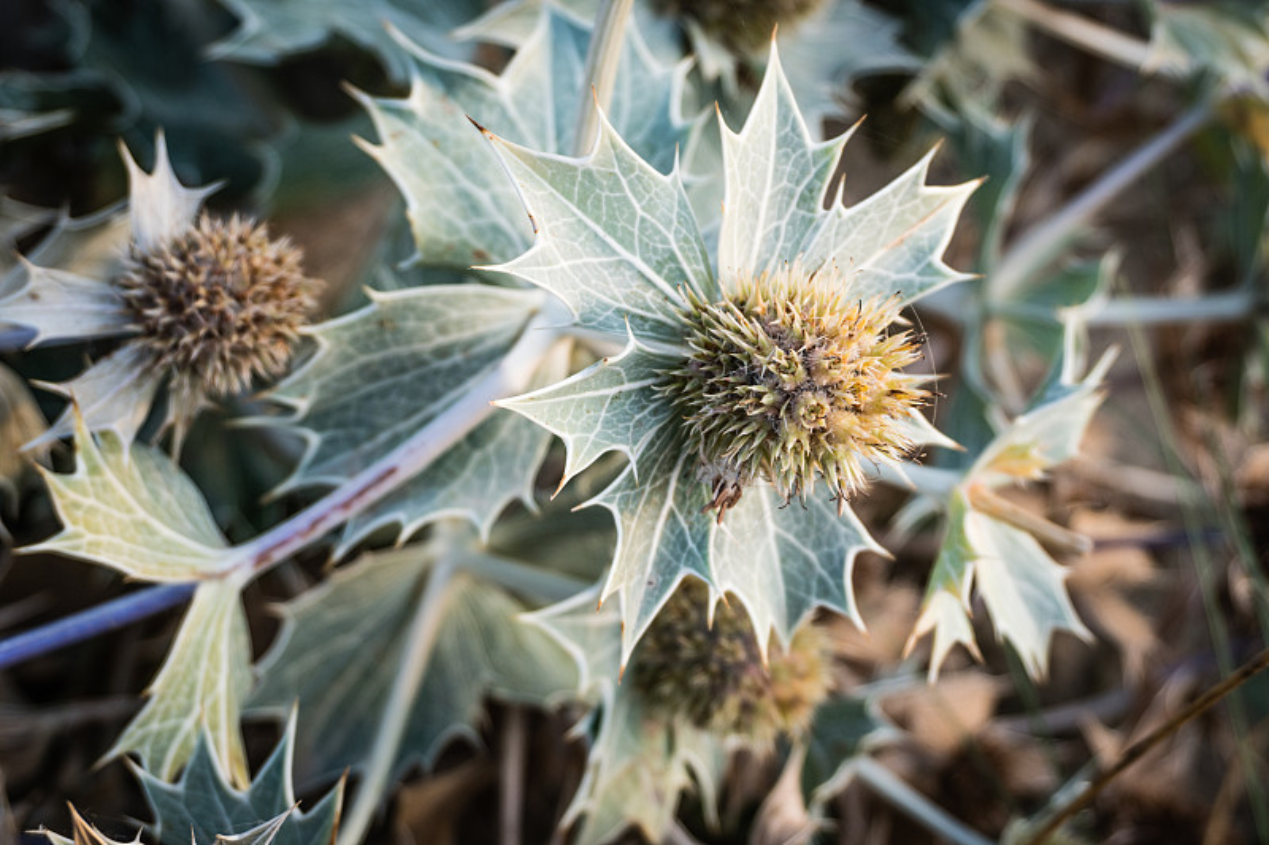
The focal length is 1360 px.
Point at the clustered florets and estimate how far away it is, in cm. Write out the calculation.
Position in the image: (793, 387)
Endpoints: (679, 409), (920, 355)
Size in the image = √((920 − 679)² + (409 − 355)²) = 247 px
Actual size ≈ 2.3 cm
Distance from the camera = focal length × actual size ÷ size in the image = 1360 × 2.3 ÷ 247 = 12.7 cm
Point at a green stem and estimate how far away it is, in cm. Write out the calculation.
Position in the image: (406, 454)
Endpoints: (222, 571), (565, 321)
Size in the image = √((565 − 222)² + (571 − 321)²) = 424 px
Actual size ≈ 4.3 cm
Distance from the camera = focal length × actual size ÷ size in the image = 1360 × 4.3 ÷ 424 = 13.8 cm
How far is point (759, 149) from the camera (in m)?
0.13
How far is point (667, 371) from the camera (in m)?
0.13
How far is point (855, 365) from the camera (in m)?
0.12
